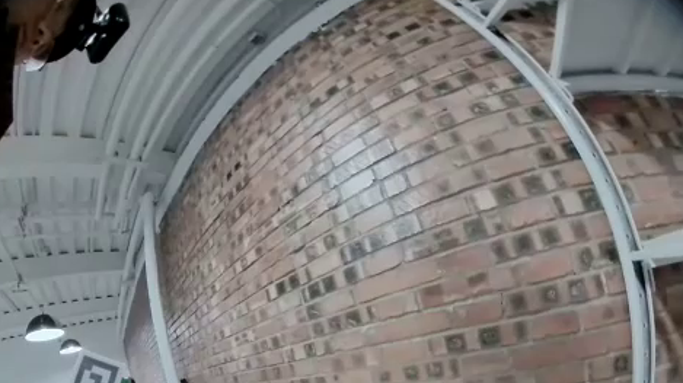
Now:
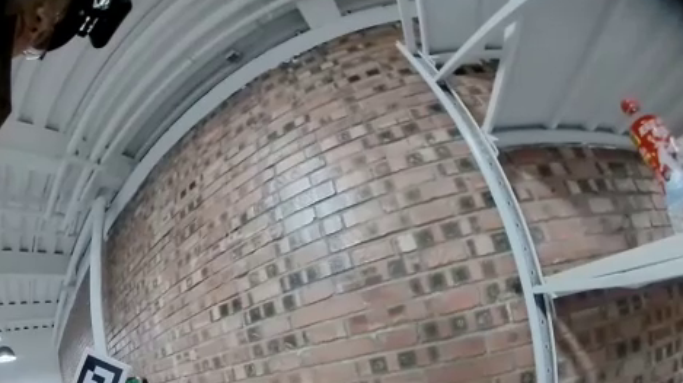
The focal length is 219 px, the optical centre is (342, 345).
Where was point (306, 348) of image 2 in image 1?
[371, 325]
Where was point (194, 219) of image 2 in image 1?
[243, 198]
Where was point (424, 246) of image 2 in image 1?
[505, 204]
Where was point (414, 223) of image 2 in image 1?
[490, 178]
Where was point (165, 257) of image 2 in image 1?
[217, 240]
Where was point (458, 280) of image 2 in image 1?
[547, 243]
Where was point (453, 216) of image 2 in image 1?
[534, 169]
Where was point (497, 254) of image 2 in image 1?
[587, 213]
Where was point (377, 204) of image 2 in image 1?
[446, 158]
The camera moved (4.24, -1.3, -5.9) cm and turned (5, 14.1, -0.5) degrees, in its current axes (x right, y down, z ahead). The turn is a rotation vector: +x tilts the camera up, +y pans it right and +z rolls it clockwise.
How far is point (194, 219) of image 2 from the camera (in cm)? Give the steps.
In image 1: (243, 198)
Lens distortion: too large to triangulate
Depth ≈ 78.8 cm
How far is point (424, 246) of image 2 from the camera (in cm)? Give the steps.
In image 1: (505, 204)
Lens distortion: too large to triangulate
Depth ≈ 52.8 cm
